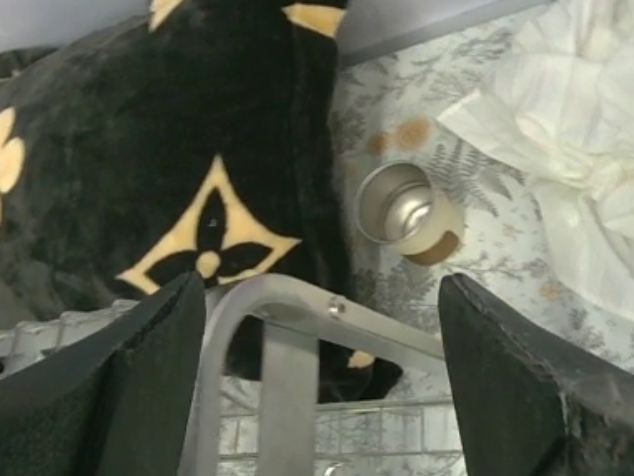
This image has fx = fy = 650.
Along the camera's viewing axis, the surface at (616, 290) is fifty centimetres out.
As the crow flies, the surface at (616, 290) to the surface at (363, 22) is forty-two centimetres.
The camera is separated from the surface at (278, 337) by twenty-two centimetres.
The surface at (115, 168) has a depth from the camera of fifty-five centimetres.
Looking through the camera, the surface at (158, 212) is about fifty-four centimetres away.
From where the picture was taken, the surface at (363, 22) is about seventy-four centimetres away.
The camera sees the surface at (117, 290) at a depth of fifty-six centimetres.
